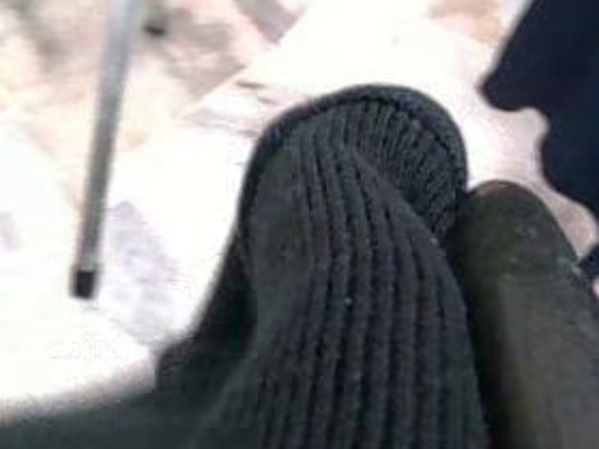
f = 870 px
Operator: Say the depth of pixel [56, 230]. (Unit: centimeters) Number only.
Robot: 94.0
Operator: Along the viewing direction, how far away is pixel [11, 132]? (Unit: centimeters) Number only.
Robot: 99.5
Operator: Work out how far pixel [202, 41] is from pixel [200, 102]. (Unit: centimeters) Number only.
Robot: 9.8
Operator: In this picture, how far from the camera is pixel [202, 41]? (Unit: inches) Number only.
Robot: 44.7
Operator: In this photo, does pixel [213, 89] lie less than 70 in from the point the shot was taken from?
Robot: Yes
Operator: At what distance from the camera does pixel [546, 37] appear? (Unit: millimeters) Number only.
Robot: 935
